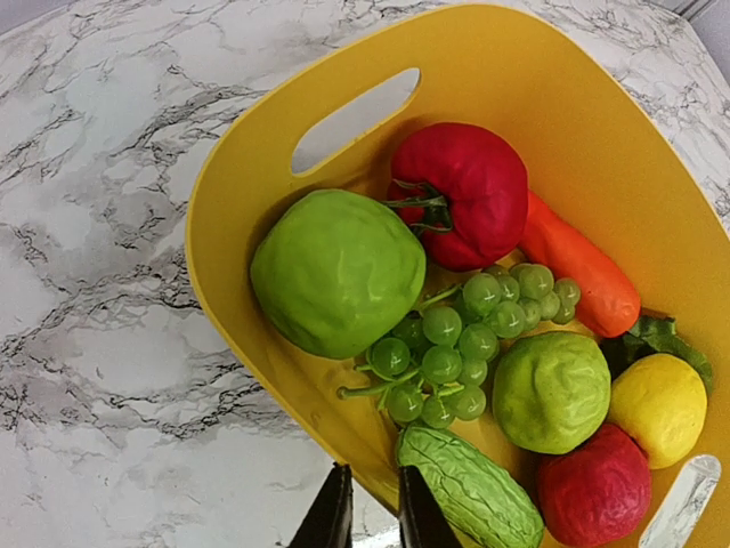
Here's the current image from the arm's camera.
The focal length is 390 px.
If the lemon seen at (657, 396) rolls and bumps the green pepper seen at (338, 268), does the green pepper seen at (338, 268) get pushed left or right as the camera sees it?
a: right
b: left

b

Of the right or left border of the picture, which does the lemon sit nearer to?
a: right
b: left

a

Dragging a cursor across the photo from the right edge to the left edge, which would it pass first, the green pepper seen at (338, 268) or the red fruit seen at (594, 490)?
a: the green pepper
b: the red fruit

b

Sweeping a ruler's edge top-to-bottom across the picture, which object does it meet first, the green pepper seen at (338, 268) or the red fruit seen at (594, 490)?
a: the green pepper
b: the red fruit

a

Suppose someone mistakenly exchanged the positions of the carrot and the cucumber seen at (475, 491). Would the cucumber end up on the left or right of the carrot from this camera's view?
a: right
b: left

a

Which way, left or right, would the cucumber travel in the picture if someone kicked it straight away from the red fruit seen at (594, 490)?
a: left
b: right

a

